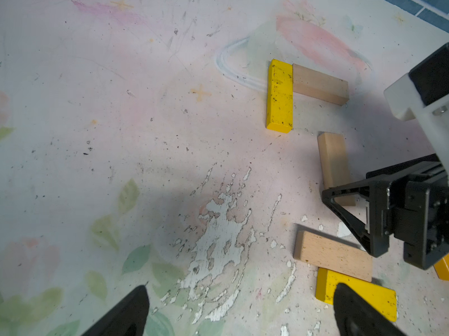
[INFO] hand-cam up/down offset from the tool axis to the tan plank located at column 321, row 84: up: 8 centimetres
[INFO] the yellow plank located at column 279, row 96 lateral offset from jaws: right: 5 centimetres
[INFO] end effector approach offset of the tan plank located at column 321, row 84: 22 centimetres
